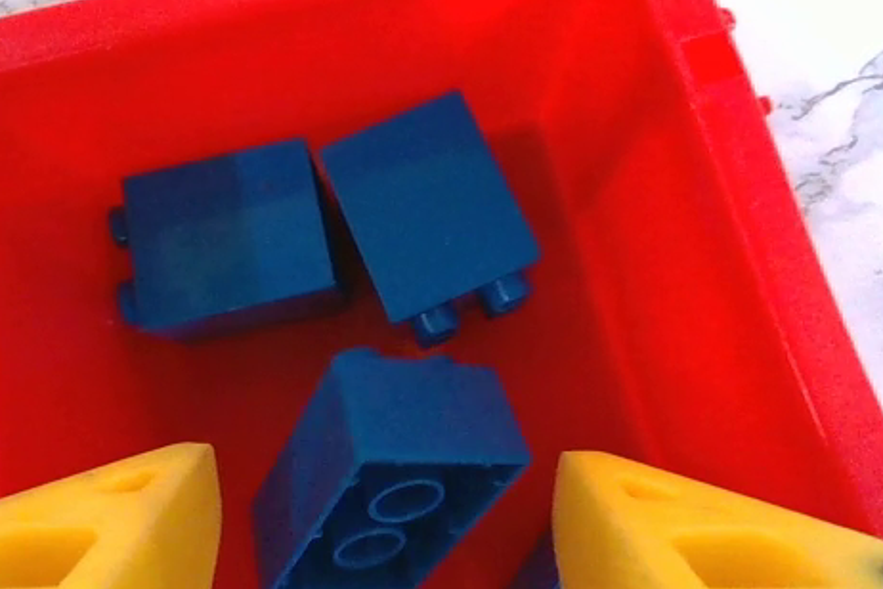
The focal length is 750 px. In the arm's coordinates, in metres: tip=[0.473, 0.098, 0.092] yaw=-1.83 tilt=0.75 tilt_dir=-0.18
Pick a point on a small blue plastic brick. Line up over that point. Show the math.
Small blue plastic brick: pixel (404, 448)
Going straight down, the gripper lands at: (400, 479)
Error right in the picture ≈ 0.001 m
Error up in the picture ≈ 0.004 m
Picture right, in the arm's axes = (cos(yaw), sin(yaw)) = (cos(-1.83), sin(-1.83)) = (-0.256, -0.967)
Picture up, in the arm's axes = (-sin(yaw), cos(yaw)) = (0.967, -0.256)
Move = error right × picture right + error up × picture up = 0.001 × (-0.256, -0.967) + 0.004 × (0.967, -0.256) = (0.004, -0.002) m
New position = tip + move = (0.473, 0.098) + (0.004, -0.002) = (0.477, 0.096) m
Distance to move = √(0.004² + (-0.002)²) = 0.004 m
Lined up already (within 0.02 m)? 0.004 < 0.02, so yes
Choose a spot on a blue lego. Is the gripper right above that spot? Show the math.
Blue lego: pixel (442, 234)
Going straight down, the gripper lands at: (400, 479)
Error right in the picture ≈ 0.007 m
Error up in the picture ≈ 0.043 m
Picture right, in the arm's axes = (cos(yaw), sin(yaw)) = (cos(-1.83), sin(-1.83)) = (-0.256, -0.967)
Picture up, in the arm's axes = (-sin(yaw), cos(yaw)) = (0.967, -0.256)
Move = error right × picture right + error up × picture up = 0.007 × (-0.256, -0.967) + 0.043 × (0.967, -0.256) = (0.040, -0.018) m
New position = tip + move = (0.473, 0.098) + (0.040, -0.018) = (0.513, 0.080) m
Distance to move = √(0.040² + (-0.018)²) = 0.044 m
Lined up (within 0.02 m)? 0.044 ≥ 0.02, so no
